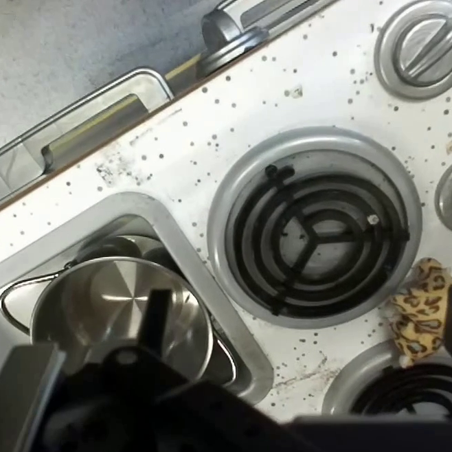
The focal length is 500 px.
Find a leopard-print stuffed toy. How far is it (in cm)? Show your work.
Location: (420, 303)
Edges: (406, 366), (430, 258)
Apparent size = sqrt((430 - 406)^2 + (366 - 258)^2) = 111 px
Real size: about 7.3 cm
Distance from the camera = focal length * real size / apparent size = 500 * 7.3 / 111 = 32.9 cm
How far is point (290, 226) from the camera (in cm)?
32.4
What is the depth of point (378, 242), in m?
0.322
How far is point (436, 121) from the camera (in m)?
0.307
